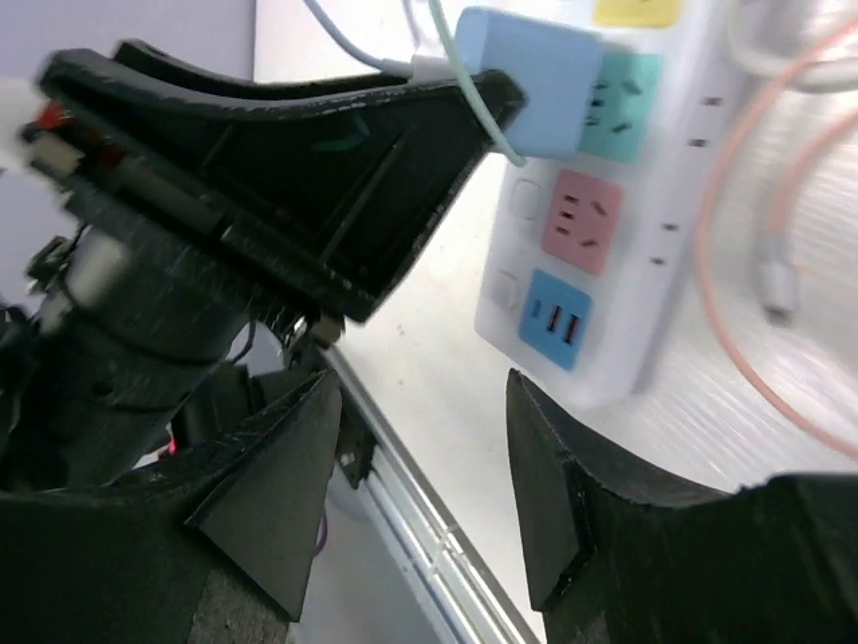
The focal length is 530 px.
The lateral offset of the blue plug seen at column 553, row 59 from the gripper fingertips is 4 cm to the right.
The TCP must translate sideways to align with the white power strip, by 6 cm to the right.
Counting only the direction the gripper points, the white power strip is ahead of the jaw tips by 7 cm.
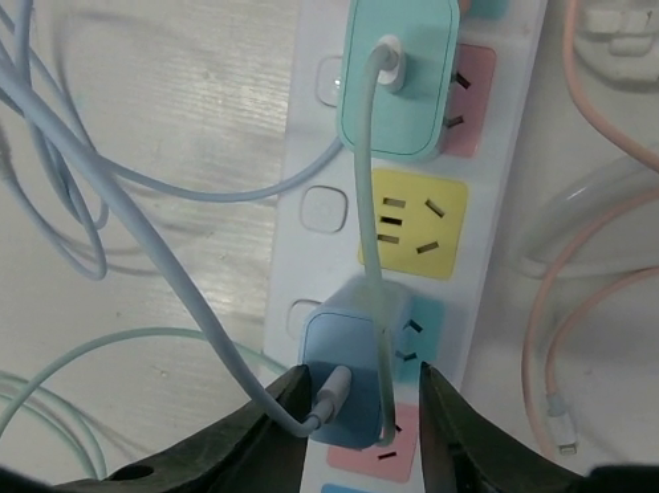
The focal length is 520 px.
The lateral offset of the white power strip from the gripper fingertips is 2 cm to the left.
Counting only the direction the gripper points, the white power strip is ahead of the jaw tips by 6 cm.
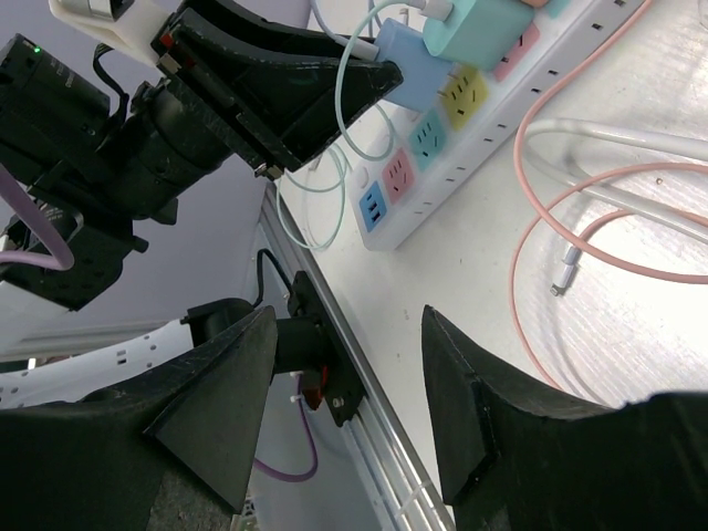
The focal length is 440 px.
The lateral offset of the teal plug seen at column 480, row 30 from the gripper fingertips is 7 cm to the right.
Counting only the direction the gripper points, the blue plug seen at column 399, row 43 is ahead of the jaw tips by 17 cm.
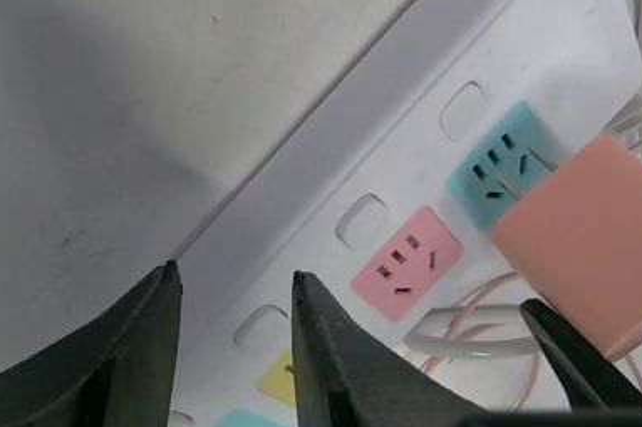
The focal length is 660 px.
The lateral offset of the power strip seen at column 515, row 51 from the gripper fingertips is 7 cm to the right.
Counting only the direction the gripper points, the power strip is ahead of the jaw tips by 7 cm.
